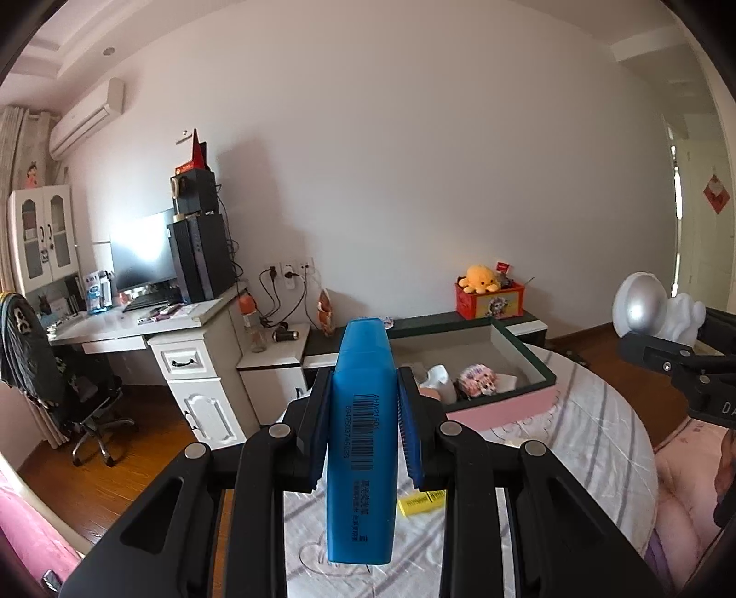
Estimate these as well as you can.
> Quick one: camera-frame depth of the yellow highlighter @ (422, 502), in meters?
The camera is 0.233 meters from the yellow highlighter @ (422, 502).
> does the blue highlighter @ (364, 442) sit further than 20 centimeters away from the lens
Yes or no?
No
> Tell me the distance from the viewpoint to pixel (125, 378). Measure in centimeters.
Maybe 159.7 centimeters.
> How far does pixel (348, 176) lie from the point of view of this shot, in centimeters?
I'd say 128.4 centimeters.
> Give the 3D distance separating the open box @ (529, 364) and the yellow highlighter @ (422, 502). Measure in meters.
The distance is about 0.276 meters.
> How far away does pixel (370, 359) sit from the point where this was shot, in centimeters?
Around 11.1 centimeters.
